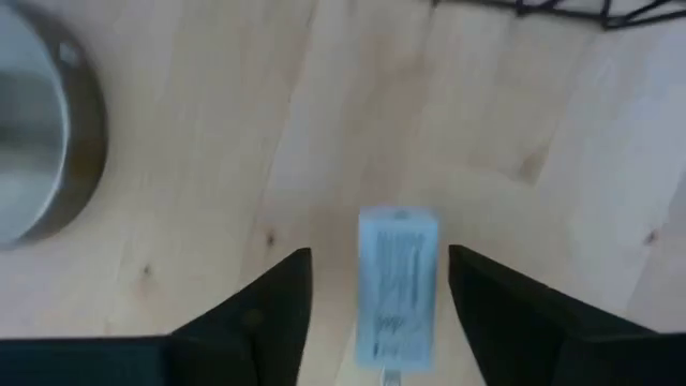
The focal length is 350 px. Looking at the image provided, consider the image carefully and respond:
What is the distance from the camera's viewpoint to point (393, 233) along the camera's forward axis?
0.092 metres

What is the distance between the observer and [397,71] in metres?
0.126

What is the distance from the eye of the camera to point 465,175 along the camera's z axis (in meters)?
0.128

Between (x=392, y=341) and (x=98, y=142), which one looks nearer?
(x=392, y=341)

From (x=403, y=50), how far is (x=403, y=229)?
0.070 metres

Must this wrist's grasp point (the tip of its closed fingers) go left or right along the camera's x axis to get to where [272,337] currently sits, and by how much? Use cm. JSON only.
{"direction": "left", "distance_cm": 2.4}

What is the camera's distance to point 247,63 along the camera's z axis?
0.130 metres

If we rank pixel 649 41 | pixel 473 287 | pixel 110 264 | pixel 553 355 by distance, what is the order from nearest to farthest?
pixel 553 355, pixel 473 287, pixel 649 41, pixel 110 264

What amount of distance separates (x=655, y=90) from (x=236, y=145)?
0.152 meters

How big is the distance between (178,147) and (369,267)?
9.1cm

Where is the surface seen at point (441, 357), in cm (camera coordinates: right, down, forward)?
(3.7, 6.3, 13.5)

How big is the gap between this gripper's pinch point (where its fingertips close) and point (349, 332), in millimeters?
45

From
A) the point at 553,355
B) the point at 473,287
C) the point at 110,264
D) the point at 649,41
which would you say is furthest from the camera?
the point at 110,264

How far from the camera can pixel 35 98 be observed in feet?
0.397

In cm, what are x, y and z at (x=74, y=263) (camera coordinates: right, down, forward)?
(-11.3, 2.8, 14.3)

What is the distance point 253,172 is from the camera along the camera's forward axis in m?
0.133

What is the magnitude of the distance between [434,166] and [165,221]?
10.7 centimetres

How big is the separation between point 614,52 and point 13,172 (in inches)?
8.63

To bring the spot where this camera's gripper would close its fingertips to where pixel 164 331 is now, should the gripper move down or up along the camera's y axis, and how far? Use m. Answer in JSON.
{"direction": "down", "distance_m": 0.037}

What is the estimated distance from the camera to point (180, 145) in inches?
5.30

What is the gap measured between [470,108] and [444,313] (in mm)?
77

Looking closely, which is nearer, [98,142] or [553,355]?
[553,355]

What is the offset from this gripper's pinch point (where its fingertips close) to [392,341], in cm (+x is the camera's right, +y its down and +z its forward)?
(0.3, 2.2, -1.3)

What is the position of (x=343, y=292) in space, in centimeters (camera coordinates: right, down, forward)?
(-0.1, 3.7, 13.5)

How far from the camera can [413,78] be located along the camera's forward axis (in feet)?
0.413

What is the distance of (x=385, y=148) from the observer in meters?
0.129

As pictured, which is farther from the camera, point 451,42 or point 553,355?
point 451,42
